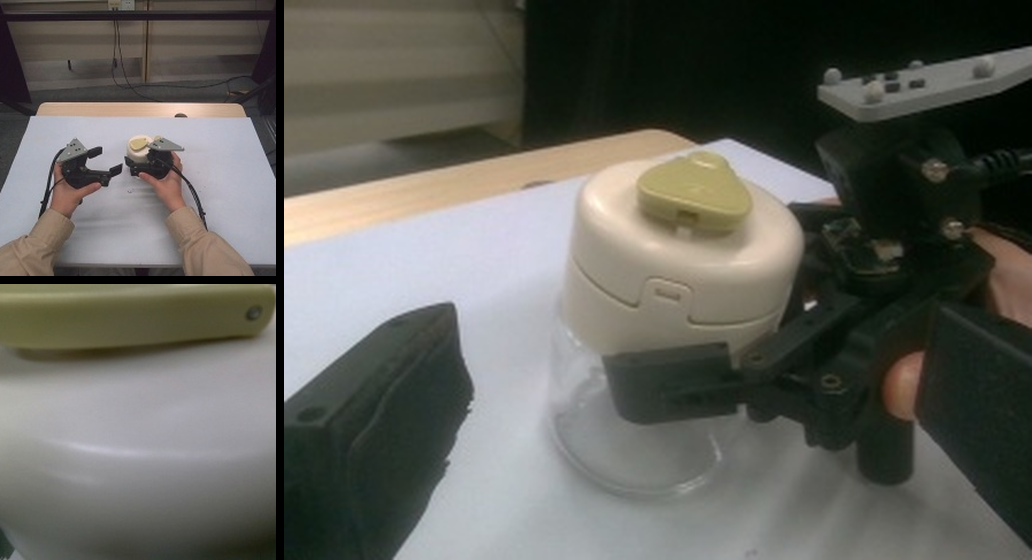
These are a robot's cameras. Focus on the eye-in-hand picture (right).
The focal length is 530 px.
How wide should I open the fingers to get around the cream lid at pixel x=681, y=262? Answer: approx. 7.5 cm
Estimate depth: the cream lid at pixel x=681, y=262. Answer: approx. 15.2 cm
